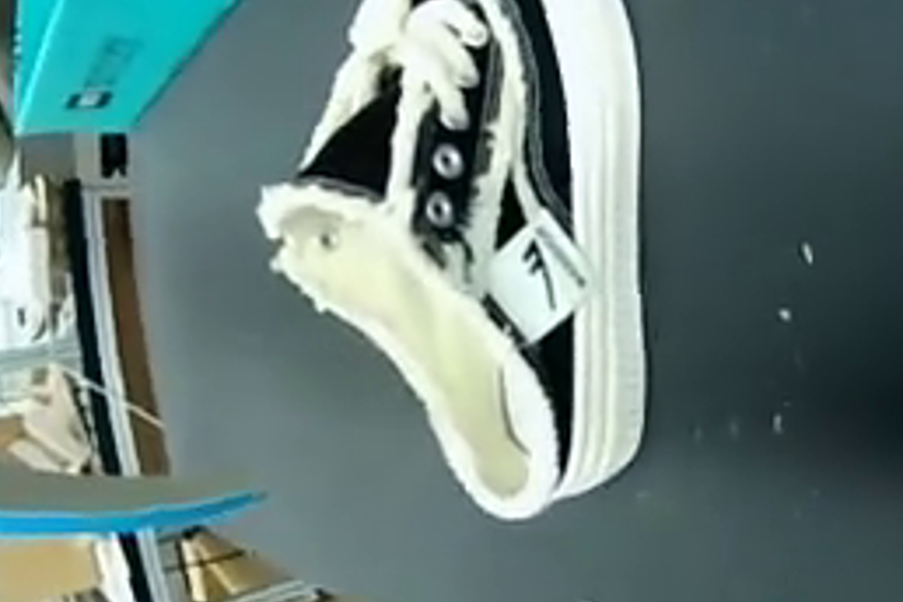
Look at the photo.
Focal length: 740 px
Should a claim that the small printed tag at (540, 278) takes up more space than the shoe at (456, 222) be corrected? yes
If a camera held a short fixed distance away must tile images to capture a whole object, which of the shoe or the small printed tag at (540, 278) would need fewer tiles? the small printed tag
